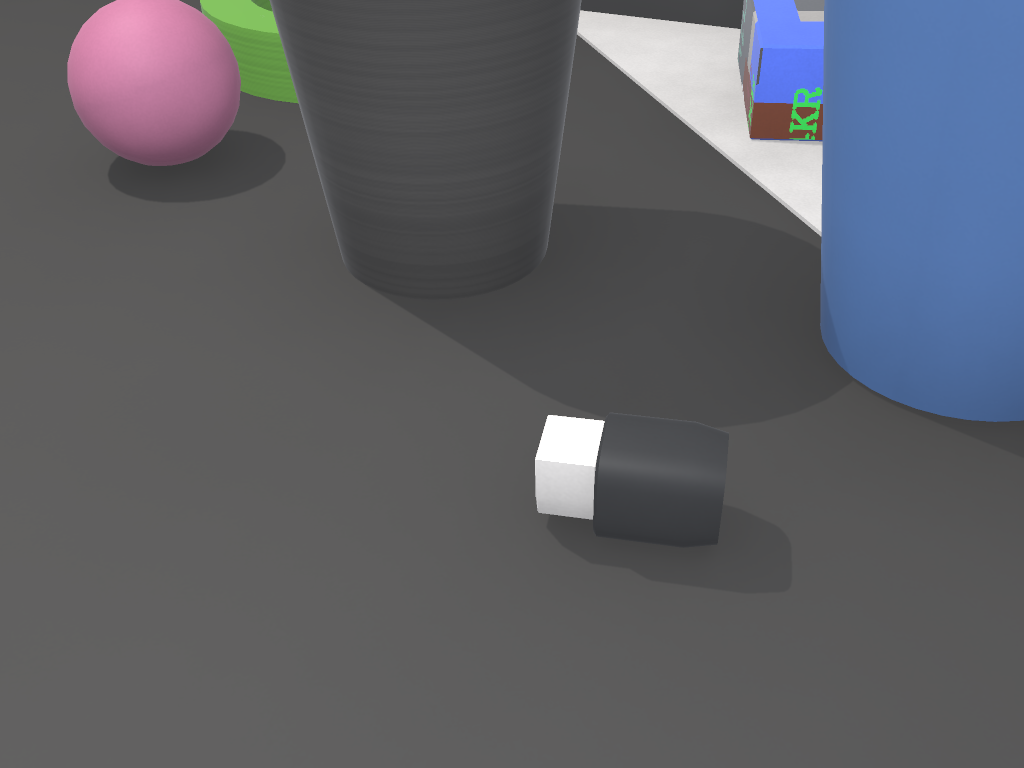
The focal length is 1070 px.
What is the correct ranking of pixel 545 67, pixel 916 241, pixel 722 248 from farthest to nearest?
pixel 722 248, pixel 545 67, pixel 916 241

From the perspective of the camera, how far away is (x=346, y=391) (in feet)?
0.781

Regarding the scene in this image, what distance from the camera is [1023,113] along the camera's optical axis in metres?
0.176

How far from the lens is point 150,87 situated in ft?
0.986

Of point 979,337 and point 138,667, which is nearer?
point 138,667

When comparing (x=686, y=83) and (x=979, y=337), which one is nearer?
(x=979, y=337)

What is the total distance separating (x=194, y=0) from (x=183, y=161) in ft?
0.587

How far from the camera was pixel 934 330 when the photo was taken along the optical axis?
21.2 centimetres

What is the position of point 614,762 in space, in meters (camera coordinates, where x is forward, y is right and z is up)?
(0.162, 0.015, -0.057)

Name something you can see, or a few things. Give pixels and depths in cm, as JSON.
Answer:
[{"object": "plug", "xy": [635, 477], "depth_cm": 18.7}]

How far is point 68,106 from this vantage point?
1.229 ft

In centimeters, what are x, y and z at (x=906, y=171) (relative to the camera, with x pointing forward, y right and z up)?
(19.5, 7.2, 3.9)

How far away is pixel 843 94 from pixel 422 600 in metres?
0.123

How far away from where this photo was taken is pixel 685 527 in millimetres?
190

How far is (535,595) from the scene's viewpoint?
18.9 centimetres

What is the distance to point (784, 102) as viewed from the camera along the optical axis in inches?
12.90

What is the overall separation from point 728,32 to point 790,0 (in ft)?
0.219

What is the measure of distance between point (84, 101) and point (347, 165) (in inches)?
4.20
